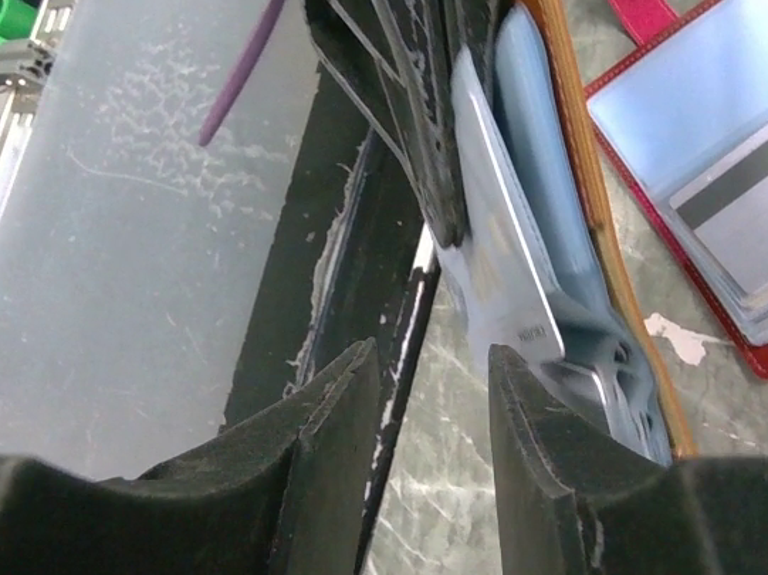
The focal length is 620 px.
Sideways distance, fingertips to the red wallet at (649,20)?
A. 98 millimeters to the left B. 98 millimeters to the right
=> B. 98 millimeters to the right
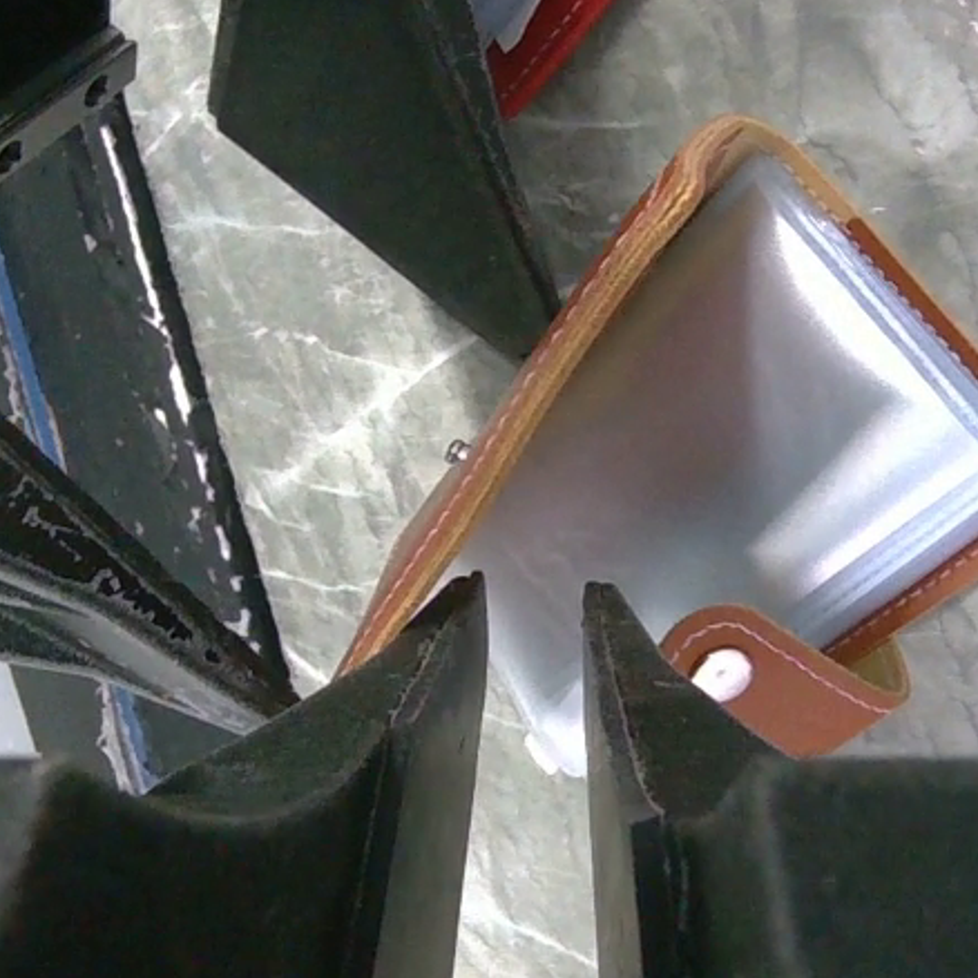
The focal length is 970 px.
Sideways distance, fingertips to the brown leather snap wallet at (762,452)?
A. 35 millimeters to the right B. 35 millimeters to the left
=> A. 35 millimeters to the right
